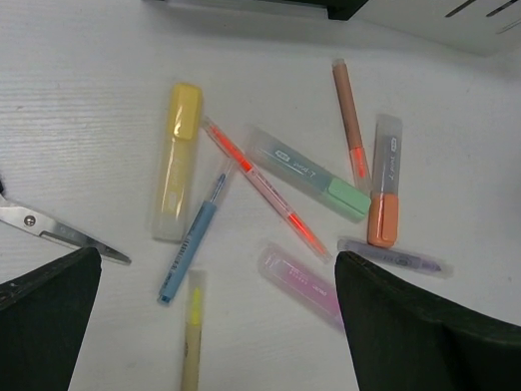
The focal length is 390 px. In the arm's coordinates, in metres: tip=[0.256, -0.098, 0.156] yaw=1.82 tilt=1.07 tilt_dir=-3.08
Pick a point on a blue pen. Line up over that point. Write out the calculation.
Blue pen: at (192, 240)
Where the gripper would land: (158, 263)
Gap right in the picture ≈ 0.023 m
Gap up in the picture ≈ 0.017 m
Picture right, in the arm's axes = (cos(yaw), sin(yaw)) = (cos(1.82), sin(1.82)) = (-0.247, 0.969)
Picture up, in the arm's axes = (-sin(yaw), cos(yaw)) = (-0.969, -0.247)
Move = gap right × picture right + gap up × picture up = 0.023 × (-0.247, 0.969) + 0.017 × (-0.969, -0.247) = (-0.022, 0.018) m
Target = tip + move = (0.256, -0.098) + (-0.022, 0.018) = (0.234, -0.080) m
Distance to move = √((-0.022)² + 0.018²) = 0.028 m
Lined up before moving (within 0.02 m)? 0.028 ≥ 0.02, so no
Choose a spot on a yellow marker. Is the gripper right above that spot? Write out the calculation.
Yellow marker: at (186, 106)
Where the gripper would land: (158, 263)
Gap right in the picture ≈ 0.014 m
Gap up in the picture ≈ 0.114 m
Picture right, in the arm's axes = (cos(yaw), sin(yaw)) = (cos(1.82), sin(1.82)) = (-0.247, 0.969)
Picture up, in the arm's axes = (-sin(yaw), cos(yaw)) = (-0.969, -0.247)
Move = gap right × picture right + gap up × picture up = 0.014 × (-0.247, 0.969) + 0.114 × (-0.969, -0.247) = (-0.114, -0.015) m
Target = tip + move = (0.256, -0.098) + (-0.114, -0.015) = (0.142, -0.113) m
Distance to move = √((-0.114)² + (-0.015)²) = 0.115 m
Lined up (within 0.02 m)? 0.115 ≥ 0.02, so no
